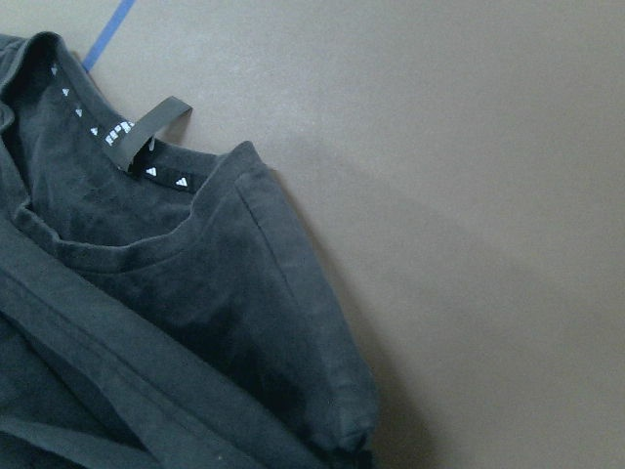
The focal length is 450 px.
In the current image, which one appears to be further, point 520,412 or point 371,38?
point 371,38

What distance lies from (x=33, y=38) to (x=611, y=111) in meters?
0.344

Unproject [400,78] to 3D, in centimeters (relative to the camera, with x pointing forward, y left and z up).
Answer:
(23.3, -4.5, 8.0)

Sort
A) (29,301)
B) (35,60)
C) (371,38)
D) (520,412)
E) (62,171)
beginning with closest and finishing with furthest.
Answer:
(520,412) < (29,301) < (371,38) < (62,171) < (35,60)

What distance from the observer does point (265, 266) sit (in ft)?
0.706

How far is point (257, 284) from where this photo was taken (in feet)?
0.716

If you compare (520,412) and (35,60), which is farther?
(35,60)

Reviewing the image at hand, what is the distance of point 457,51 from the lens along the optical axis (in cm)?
22.7

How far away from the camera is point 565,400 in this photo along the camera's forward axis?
0.185 m

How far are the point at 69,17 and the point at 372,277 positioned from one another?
0.913 ft

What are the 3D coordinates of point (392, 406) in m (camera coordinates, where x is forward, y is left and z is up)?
(0.203, -0.035, -0.078)

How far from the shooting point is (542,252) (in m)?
0.198

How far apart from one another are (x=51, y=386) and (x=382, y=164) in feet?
0.665

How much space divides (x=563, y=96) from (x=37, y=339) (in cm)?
28.6

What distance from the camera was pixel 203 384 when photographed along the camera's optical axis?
0.187 m

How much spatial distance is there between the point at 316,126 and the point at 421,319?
113mm

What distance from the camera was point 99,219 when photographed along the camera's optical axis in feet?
0.877

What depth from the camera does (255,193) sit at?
0.226 meters

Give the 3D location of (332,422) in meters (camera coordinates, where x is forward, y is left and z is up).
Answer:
(0.180, -0.008, -0.076)

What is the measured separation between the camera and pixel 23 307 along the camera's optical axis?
220 mm

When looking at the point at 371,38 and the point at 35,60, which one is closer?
the point at 371,38

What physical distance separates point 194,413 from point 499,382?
0.128 m

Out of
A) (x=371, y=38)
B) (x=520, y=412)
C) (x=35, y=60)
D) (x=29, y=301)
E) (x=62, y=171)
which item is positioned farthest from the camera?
(x=35, y=60)
